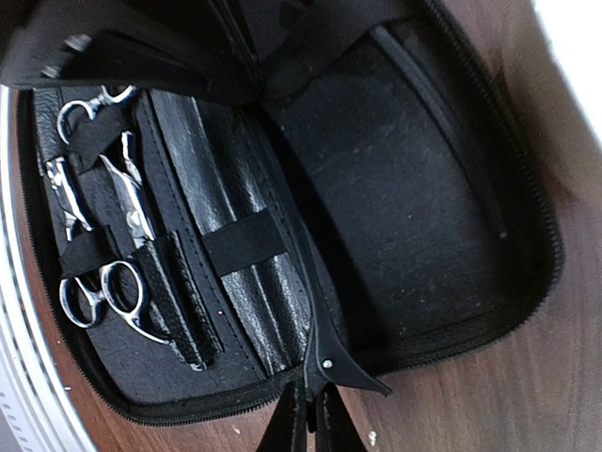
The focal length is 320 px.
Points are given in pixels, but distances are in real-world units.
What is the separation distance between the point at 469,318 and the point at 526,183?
5.3cm

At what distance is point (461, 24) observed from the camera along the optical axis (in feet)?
0.366

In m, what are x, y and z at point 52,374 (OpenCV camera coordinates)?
(-0.168, 0.099, 0.148)

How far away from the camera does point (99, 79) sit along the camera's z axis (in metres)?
0.071

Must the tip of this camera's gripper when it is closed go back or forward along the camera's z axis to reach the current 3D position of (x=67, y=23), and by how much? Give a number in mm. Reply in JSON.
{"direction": "back", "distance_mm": 61}

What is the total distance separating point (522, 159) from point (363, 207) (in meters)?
0.062

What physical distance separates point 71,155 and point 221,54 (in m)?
0.115

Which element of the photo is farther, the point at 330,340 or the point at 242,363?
the point at 242,363

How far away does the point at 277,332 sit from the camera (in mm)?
120

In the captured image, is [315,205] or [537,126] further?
[315,205]

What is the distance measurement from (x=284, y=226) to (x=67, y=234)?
0.114m

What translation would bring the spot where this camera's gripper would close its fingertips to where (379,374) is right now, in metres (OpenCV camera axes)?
(0.025, 0.000, 0.014)

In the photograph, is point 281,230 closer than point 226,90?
No

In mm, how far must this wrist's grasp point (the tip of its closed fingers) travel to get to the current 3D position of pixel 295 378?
26

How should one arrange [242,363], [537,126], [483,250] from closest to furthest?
1. [537,126]
2. [483,250]
3. [242,363]

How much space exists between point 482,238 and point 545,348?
70mm

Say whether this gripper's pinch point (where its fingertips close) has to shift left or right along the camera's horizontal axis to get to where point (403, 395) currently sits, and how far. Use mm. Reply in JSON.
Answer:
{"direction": "right", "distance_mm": 41}

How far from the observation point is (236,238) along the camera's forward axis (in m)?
0.121

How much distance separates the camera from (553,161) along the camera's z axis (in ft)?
0.266

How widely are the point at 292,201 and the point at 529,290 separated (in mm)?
95

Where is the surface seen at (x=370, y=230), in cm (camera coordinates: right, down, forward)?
(2.3, 0.2, 11.3)

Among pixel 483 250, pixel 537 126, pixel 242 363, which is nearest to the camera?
pixel 537 126

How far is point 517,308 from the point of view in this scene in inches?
3.81

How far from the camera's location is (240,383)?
0.400 feet

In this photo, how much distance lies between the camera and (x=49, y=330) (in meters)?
0.147

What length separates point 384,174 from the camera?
11.1 centimetres

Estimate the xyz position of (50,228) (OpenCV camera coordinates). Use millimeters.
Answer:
(-136, 2, 132)
